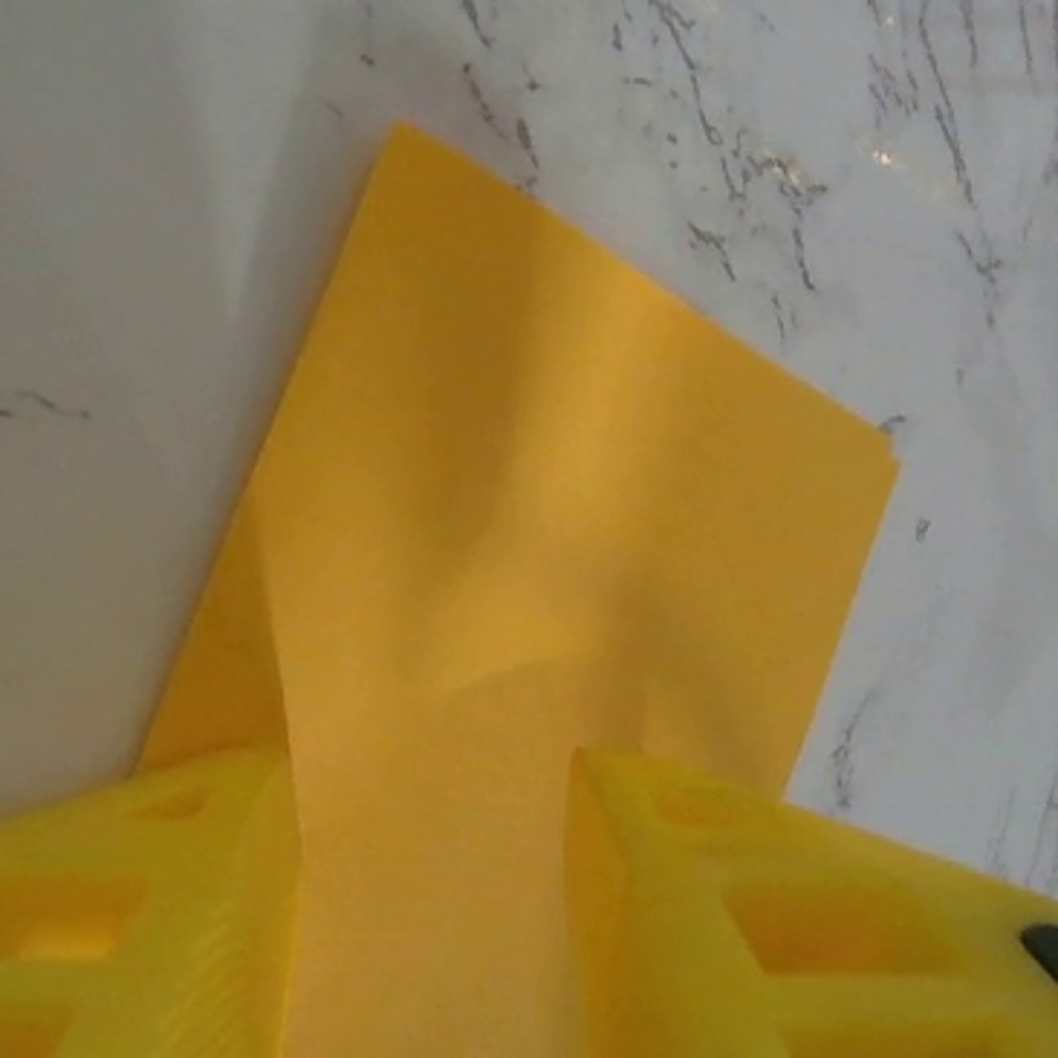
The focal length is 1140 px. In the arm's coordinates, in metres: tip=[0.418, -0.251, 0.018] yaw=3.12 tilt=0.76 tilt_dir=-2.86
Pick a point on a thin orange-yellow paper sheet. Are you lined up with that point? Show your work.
Thin orange-yellow paper sheet: pixel (547, 521)
Going straight down, the gripper lands at: (379, 770)
Error right in the image ~ 0.021 m
Error up in the image ~ 0.019 m
Image right, in the arm's axes = (cos(yaw), sin(yaw)) = (cos(3.12), sin(3.12)) = (-1.000, 0.022)
Image up, in the arm's axes = (-sin(yaw), cos(yaw)) = (-0.022, -1.000)
Move = error right * image right + error up * image up = 0.021 * (-1.000, 0.022) + 0.019 * (-0.022, -1.000) = (-0.021, -0.019) m
Target = tip + move = (0.418, -0.251) + (-0.021, -0.019) = (0.397, -0.270) m
Distance to move = sqrt((-0.021)**2 + (-0.019)**2) = 0.028 m
Lined up (within 0.02 m)? 0.028 >= 0.02, so no
